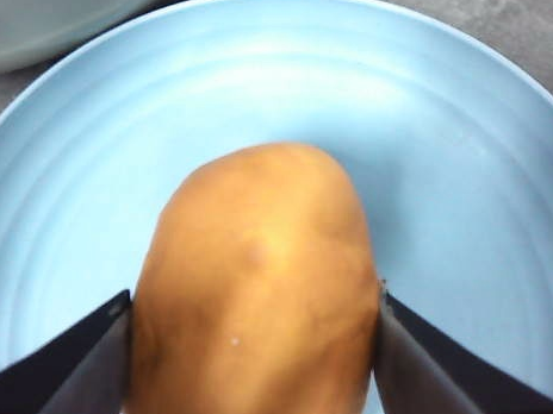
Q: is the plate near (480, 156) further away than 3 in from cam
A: yes
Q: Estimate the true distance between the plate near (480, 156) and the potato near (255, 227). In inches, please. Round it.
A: Just about 4 in.
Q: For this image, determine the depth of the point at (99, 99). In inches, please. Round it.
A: Somewhere near 6 in.
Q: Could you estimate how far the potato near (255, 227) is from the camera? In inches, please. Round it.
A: The depth is 4 in.
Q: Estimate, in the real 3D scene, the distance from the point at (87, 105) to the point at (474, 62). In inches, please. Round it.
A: Looks like 5 in.
